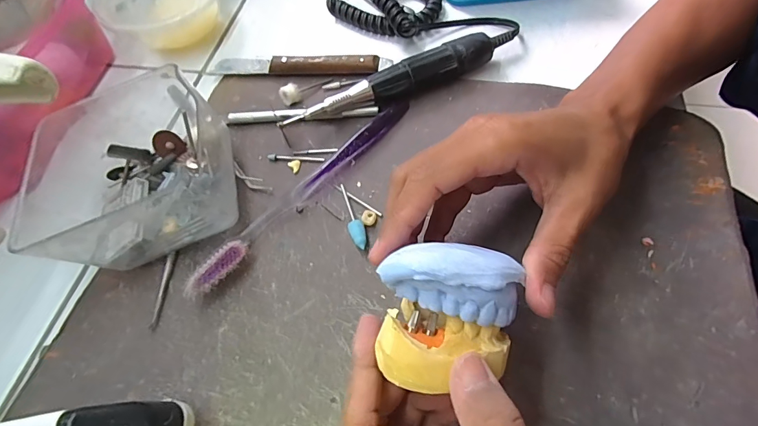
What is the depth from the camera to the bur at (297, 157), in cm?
29.4
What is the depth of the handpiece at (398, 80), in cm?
31.6
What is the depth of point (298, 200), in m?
0.266
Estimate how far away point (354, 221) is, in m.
0.260
